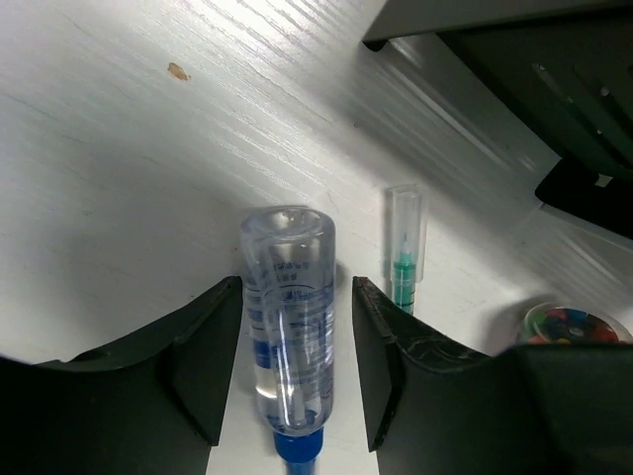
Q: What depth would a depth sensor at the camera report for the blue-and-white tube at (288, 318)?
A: Roughly 0.137 m.
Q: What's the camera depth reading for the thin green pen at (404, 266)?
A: Depth: 0.156 m.
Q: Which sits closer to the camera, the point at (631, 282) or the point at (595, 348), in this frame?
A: Looks like the point at (595, 348).
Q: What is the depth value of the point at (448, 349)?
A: Around 0.078 m.
